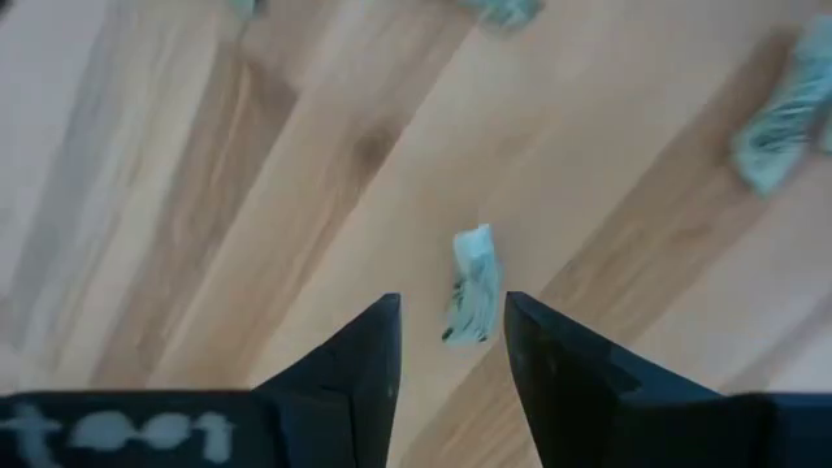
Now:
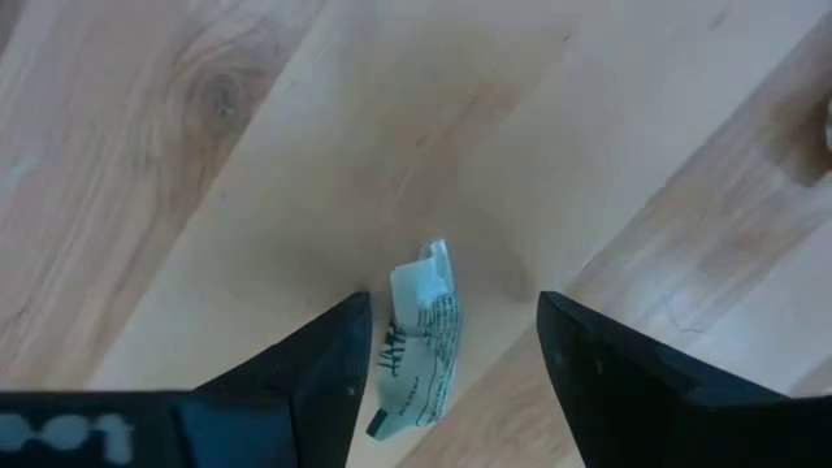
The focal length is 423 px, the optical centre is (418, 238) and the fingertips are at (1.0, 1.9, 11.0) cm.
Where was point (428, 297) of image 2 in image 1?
[478, 255]
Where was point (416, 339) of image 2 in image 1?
[472, 282]
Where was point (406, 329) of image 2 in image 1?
[466, 275]
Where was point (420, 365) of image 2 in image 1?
[474, 298]
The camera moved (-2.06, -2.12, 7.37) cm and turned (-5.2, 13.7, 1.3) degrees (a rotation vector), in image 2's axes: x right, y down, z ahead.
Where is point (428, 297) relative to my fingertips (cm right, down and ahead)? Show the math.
Match in image 1: (478, 255)
Lens distortion: small
With the camera's turn undone = (478, 255) rotated by (5.2, -13.7, -1.3) degrees = (376, 216)
Shift in y = 216 - 297 = -81 px
Pixels from centre = 216 - 238 = -22 px
Depth = (focal length * move down - pixels from centre * move ahead) / shift = (423 * (-2.12) - (-22) * 7.37) / (-81) = (-896.76 - (-162.14)) / (-81) = -734.62 / (-81) = 9.1 cm
Right of the camera = (x - centre x) * depth / focal length = (428 - 418) * 9.1 / 423 = 0.2 cm
Down from the camera = (y - centre y) * depth / focal length = (297 - 238) * 9.1 / 423 = 1.3 cm
Offset = (right, down, depth) - fingertips = (0.2, 1.3, 9.1) - (1.0, 1.9, 11.0) = (-0.8, -0.6, -1.9) cm
Between the fingers? maybe
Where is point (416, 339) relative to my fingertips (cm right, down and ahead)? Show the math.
Match in image 1: (472, 282)
Lens distortion: small
With the camera's turn undone = (472, 282) rotated by (5.2, -13.7, -1.3) degrees = (371, 243)
Shift in y = 243 - 339 = -96 px
Pixels from centre = 243 - 238 = 5 px
Depth = (focal length * move down - pixels from centre * move ahead) / shift = (423 * (-2.12) - 5 * 7.37) / (-96) = (-896.76 - 36.85) / (-96) = -933.61 / (-96) = 9.7 cm
Right of the camera = (x - centre x) * depth / focal length = (416 - 418) * 9.7 / 423 = 0.0 cm
Down from the camera = (y - centre y) * depth / focal length = (339 - 238) * 9.7 / 423 = 2.3 cm
Offset = (right, down, depth) - fingertips = (0.0, 2.3, 9.7) - (1.0, 1.9, 11.0) = (-1.0, 0.4, -1.3) cm
Between the fingers? yes
